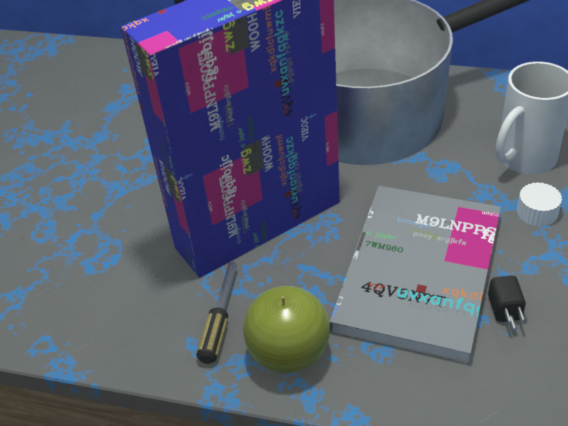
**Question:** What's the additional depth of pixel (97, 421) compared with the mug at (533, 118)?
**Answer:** 93.3 cm

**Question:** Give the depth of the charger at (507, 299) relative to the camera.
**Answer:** 76.9 cm

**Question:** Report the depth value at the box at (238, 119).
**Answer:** 75.5 cm

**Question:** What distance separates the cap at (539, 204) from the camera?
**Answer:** 86.4 cm

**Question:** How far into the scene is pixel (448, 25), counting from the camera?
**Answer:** 95.5 cm

